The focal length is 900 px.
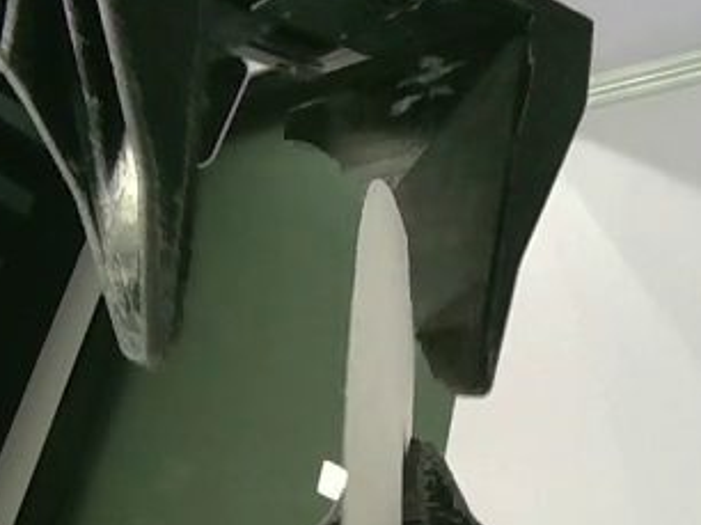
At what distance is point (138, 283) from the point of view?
0.140 metres

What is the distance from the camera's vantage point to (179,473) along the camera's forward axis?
254.7 cm

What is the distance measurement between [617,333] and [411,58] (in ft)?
2.345

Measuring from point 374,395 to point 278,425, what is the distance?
230.1cm

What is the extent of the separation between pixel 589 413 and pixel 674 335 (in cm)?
11.0

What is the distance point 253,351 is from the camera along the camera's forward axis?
8.412 ft

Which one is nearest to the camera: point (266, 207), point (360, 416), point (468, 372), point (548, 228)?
point (360, 416)

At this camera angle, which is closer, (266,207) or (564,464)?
(564,464)

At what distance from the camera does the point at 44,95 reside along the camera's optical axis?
181 millimetres

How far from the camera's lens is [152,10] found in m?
0.143

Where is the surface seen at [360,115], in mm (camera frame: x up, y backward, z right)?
(36, -230, 3)

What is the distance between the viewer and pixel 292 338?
2482mm

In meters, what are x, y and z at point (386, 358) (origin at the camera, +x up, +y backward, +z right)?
(-0.013, -0.119, 0.005)

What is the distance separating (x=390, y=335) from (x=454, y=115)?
8.8 cm

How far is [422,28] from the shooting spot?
20.1 centimetres

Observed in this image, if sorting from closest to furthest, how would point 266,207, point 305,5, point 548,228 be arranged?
1. point 305,5
2. point 548,228
3. point 266,207

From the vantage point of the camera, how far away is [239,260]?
9.188ft

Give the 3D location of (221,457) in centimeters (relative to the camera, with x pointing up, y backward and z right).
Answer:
(-53.6, -245.7, -35.3)

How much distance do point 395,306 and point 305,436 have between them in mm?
2203

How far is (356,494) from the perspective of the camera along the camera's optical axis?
0.328ft

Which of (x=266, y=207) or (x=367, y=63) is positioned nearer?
(x=367, y=63)

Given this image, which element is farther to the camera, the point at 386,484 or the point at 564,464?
the point at 564,464

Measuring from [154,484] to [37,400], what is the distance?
80.7cm
